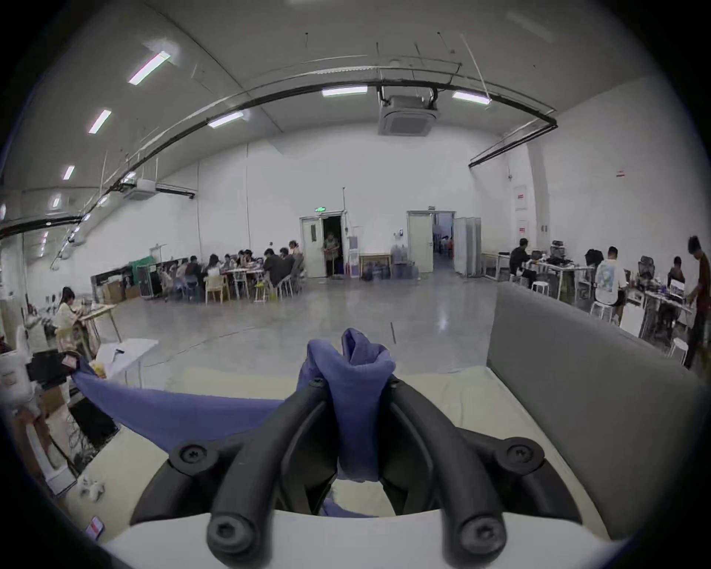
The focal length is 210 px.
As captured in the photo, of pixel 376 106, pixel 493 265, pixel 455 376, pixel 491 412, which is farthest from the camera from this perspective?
pixel 493 265

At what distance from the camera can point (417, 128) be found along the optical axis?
3088 mm

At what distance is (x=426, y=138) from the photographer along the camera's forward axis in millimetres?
5942

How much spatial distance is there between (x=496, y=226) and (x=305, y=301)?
277.04 inches

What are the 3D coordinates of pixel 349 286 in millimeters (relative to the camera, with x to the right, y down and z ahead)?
(-174, 42, 5820)

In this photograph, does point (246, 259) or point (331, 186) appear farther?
point (331, 186)

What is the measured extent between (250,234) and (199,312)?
150.19 inches

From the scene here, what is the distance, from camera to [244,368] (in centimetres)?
201.2

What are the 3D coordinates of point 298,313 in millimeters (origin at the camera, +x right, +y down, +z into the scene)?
(-1062, 536, 3839)

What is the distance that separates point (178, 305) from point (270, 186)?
192.92 inches

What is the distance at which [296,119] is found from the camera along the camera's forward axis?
5285 millimetres

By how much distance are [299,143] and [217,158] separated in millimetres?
3530

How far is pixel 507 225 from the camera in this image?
6.41 metres

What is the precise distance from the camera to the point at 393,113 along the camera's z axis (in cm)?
266.3

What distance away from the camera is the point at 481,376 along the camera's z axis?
3.157ft

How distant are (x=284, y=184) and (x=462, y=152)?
644.9 cm

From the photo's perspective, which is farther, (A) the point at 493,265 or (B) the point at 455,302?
(A) the point at 493,265

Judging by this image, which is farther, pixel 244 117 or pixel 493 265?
pixel 493 265

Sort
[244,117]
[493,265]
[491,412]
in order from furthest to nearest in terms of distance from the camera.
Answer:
1. [493,265]
2. [244,117]
3. [491,412]

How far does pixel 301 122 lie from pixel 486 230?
744.0cm

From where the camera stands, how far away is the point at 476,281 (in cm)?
544.3

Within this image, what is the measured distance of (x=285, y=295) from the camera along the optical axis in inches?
201.14

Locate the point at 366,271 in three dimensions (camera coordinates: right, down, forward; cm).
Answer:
(35.1, -40.7, 643.4)
